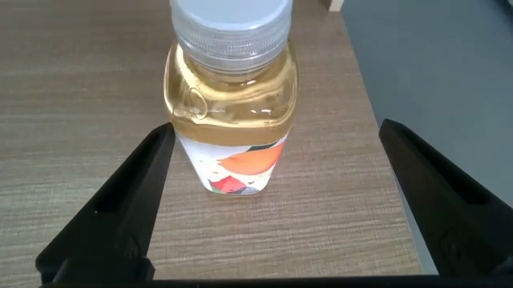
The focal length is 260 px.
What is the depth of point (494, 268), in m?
0.062
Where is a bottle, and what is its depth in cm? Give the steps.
Pixel: (230, 120)
Edge pixels: (163, 97), (296, 97)
Size in the image = 296 - 163 = 133 px
Actual size ≈ 6.0 cm
Depth = focal length · actual size / size in the image = 260 · 6.0 / 133 = 11.7 cm
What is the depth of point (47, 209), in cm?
22.0
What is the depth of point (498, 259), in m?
0.061
